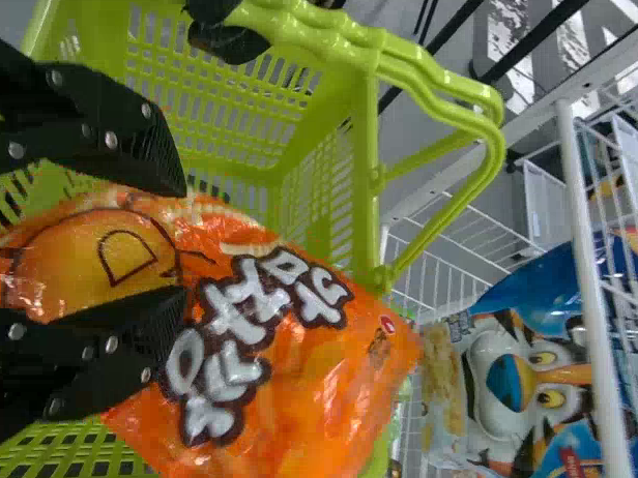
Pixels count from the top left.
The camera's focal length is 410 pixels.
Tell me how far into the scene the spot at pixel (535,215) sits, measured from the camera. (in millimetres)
1809 millimetres
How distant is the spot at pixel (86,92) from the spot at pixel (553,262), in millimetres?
449 millimetres
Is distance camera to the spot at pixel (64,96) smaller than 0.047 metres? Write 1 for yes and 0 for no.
0
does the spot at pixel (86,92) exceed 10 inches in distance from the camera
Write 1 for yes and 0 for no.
0
